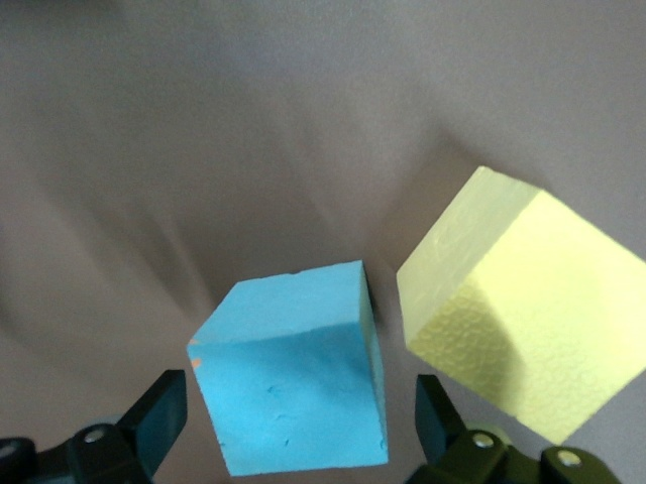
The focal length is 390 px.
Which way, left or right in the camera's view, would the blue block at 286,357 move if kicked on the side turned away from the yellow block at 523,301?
Right
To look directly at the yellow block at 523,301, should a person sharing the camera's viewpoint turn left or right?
Right
